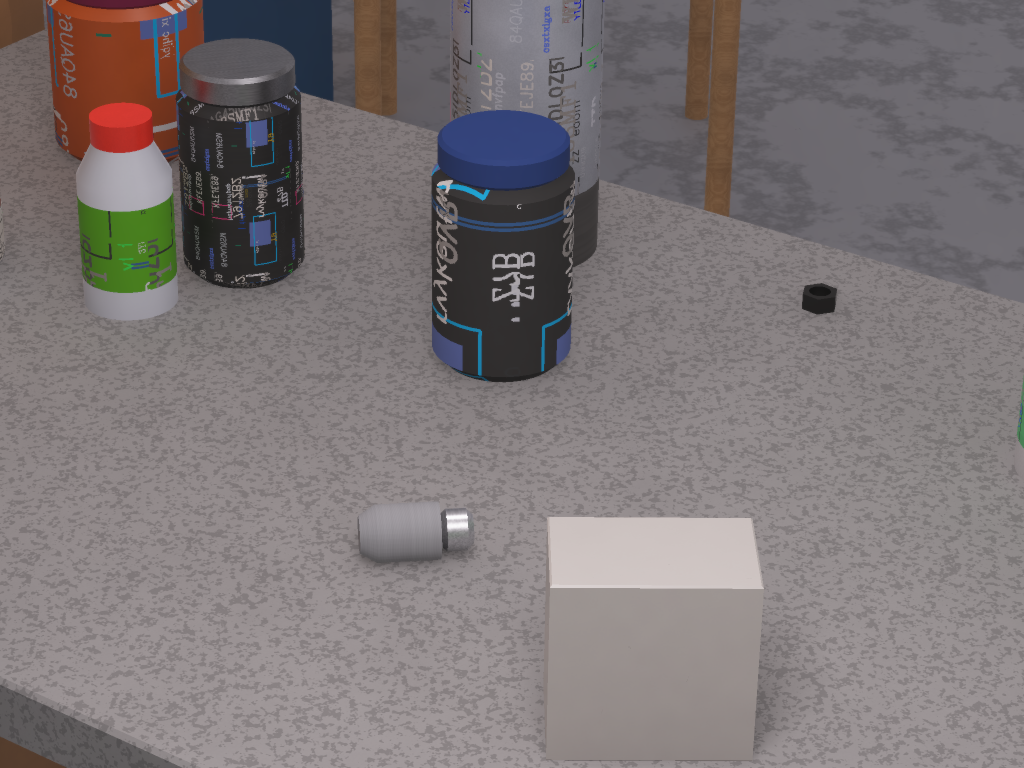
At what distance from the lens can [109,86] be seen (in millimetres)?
1471

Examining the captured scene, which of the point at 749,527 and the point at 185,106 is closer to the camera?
the point at 749,527

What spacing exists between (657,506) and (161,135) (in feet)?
1.401

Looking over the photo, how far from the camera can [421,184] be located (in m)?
1.489

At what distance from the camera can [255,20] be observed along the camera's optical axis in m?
3.207

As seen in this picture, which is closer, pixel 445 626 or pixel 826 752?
pixel 826 752

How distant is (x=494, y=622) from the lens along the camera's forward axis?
112.1 cm

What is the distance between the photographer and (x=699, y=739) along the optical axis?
3.396ft

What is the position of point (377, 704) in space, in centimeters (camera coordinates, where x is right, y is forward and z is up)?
(-5.2, 107.0, -12.4)

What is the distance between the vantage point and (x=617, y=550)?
3.356 ft

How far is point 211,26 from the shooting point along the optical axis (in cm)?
314.2

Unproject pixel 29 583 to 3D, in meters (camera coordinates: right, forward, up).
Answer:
(-0.199, 1.142, -0.082)

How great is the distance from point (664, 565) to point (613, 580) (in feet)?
0.071

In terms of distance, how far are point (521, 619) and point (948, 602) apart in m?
0.176

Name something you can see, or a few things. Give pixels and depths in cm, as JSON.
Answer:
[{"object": "bottle", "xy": [126, 217], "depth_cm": 132.0}, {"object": "plug", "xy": [413, 531], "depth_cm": 114.5}]

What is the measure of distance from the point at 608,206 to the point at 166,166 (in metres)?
0.257

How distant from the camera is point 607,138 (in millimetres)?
3325

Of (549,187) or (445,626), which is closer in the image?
(445,626)
